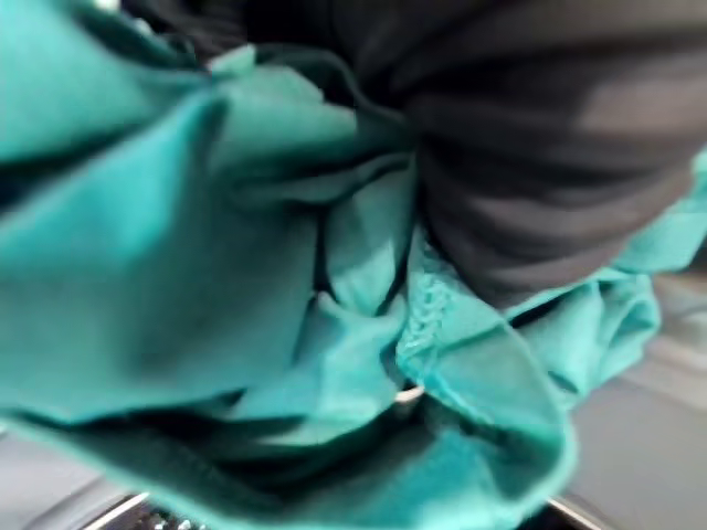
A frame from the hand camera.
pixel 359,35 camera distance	66 mm.
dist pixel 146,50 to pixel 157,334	60 mm.
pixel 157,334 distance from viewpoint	69 mm.
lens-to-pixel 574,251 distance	68 mm.
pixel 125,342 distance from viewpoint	66 mm.
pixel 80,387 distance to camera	62 mm.
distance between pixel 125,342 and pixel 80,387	10 mm.
